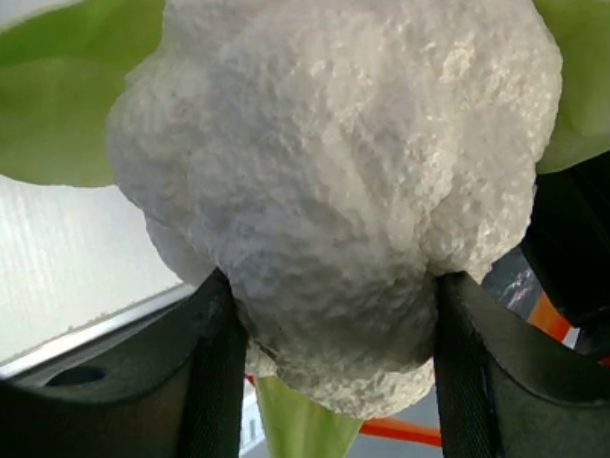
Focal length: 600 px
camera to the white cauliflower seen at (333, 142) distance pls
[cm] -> From the lens, the white cauliflower seen at (333, 142) is about 10.4 cm away.
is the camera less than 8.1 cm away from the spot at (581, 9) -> nope
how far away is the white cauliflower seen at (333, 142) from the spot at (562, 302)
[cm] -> As the crow flies, the spot at (562, 302) to the white cauliflower seen at (333, 142) is 10.2 cm.
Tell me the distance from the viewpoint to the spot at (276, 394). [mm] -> The camera sees the spot at (276, 394) at a depth of 159 mm.
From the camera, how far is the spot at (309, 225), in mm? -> The spot at (309, 225) lies at roughly 105 mm from the camera.
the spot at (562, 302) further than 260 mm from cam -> nope
